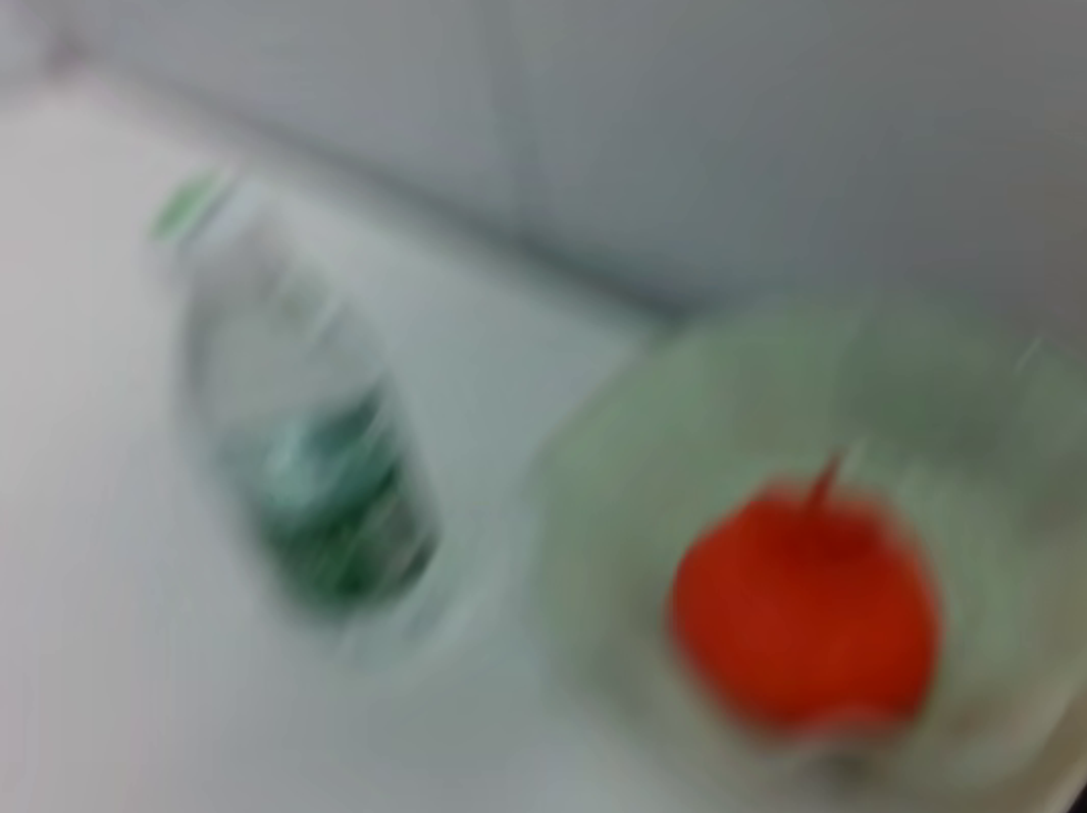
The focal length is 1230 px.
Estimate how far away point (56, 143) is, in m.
0.735
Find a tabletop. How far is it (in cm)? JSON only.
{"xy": [186, 797], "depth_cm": 40.1}
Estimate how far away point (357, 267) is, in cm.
61.6
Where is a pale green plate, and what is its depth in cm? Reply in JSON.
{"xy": [1061, 492], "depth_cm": 43.5}
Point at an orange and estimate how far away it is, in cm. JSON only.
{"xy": [810, 610], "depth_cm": 36.9}
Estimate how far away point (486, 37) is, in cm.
52.6
